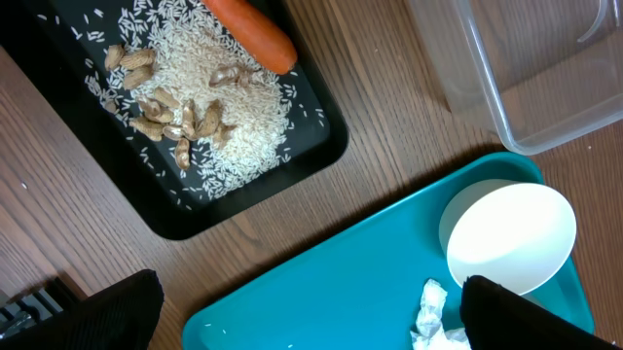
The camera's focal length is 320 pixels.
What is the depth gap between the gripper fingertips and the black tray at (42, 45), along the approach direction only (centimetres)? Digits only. 19.2
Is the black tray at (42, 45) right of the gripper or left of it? left
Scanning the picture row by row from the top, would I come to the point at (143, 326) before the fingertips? no
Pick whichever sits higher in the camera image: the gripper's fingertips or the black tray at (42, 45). the black tray at (42, 45)
